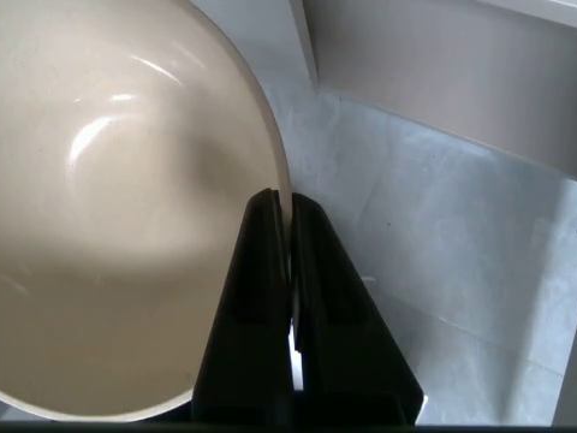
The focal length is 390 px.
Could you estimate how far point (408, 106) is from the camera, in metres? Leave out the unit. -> 0.542
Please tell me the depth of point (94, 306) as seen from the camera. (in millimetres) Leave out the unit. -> 178
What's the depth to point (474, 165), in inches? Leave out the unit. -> 26.6
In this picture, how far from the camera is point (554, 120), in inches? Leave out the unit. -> 20.3
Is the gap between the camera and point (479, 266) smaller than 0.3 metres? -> nope
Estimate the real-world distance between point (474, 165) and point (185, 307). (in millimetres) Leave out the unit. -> 625
